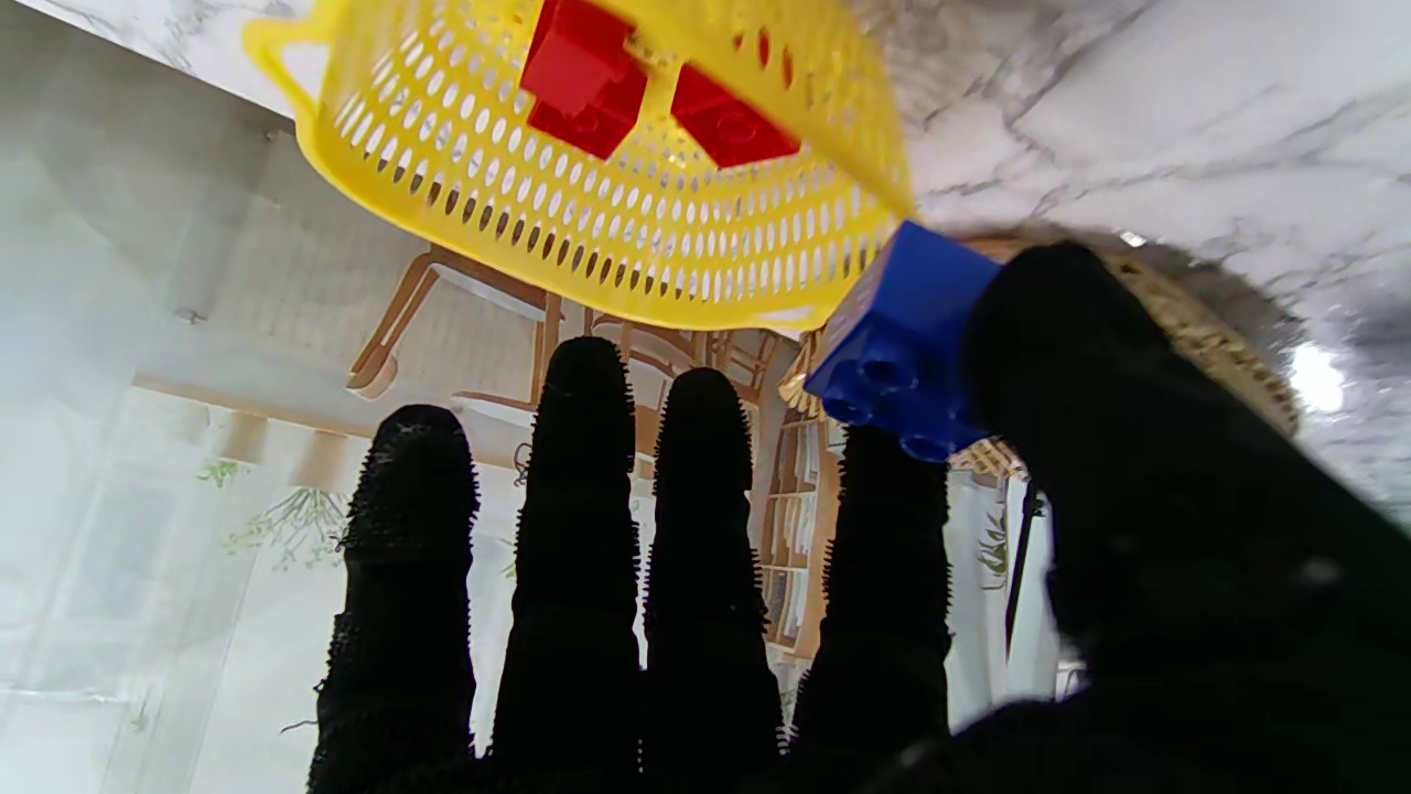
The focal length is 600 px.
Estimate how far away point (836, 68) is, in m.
0.146
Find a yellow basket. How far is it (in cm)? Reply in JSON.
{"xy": [684, 244], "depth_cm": 26.2}
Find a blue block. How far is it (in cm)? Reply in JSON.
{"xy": [884, 378], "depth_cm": 8.8}
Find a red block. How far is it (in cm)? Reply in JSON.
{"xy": [736, 136], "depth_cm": 19.7}
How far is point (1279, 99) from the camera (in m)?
0.167
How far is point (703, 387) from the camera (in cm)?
12.1
